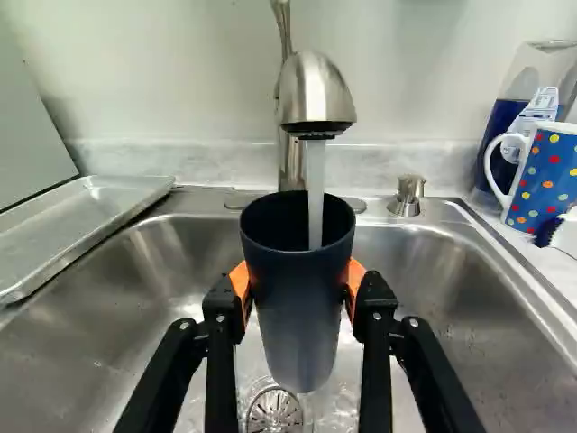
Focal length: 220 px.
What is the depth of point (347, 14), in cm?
32.7
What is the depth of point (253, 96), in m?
0.41
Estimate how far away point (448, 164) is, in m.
0.41
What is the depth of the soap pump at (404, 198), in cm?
34.8
